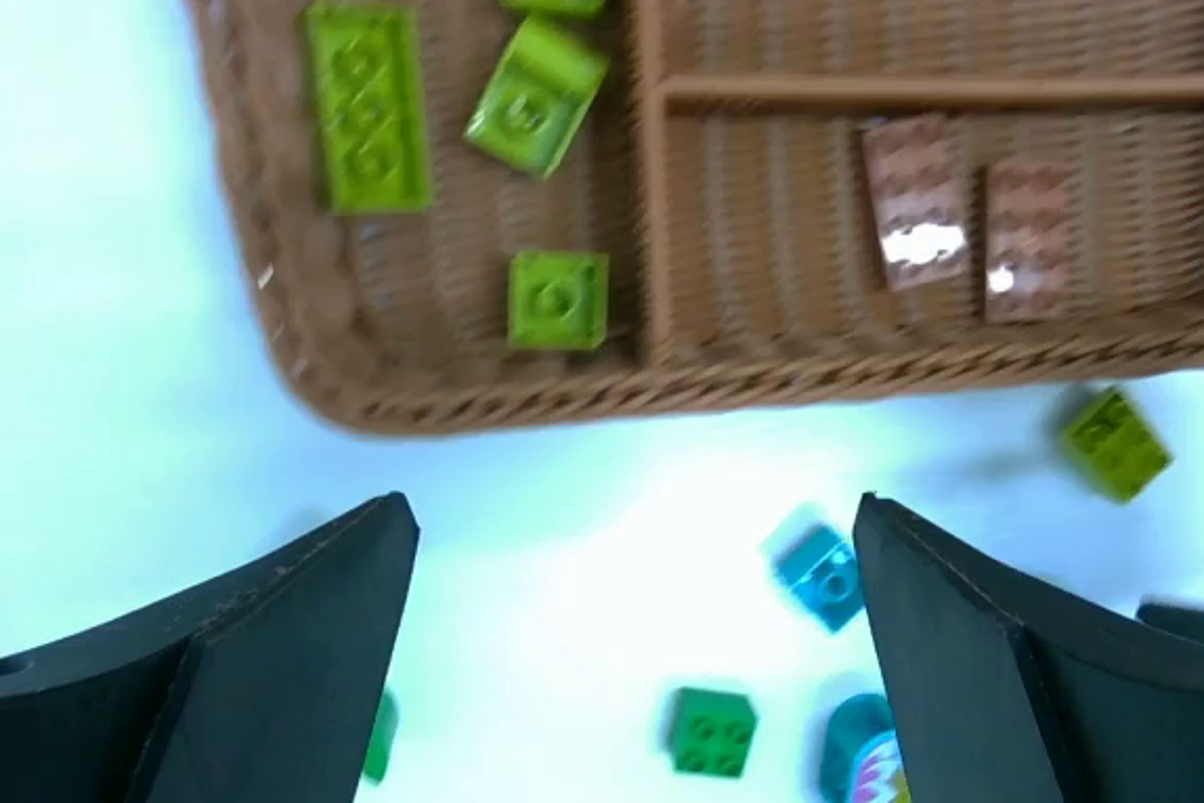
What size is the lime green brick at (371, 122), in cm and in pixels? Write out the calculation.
Real size: about 6.7 cm
Endpoints: (358, 1), (381, 211)
Size in pixels = sqrt((381 - 358)^2 + (211 - 1)^2) = 211 px
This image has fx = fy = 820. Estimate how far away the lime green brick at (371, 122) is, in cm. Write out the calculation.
Depth = focal length * real size / size in pixels = 820 * 6.7 / 211 = 26.0 cm
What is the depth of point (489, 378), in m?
0.28
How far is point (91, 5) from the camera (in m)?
0.28
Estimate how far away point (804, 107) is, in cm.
30.6
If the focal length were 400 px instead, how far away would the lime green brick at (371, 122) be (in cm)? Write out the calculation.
Depth = focal length * real size / size in pixels = 400 * 6.7 / 211 = 12.7 cm
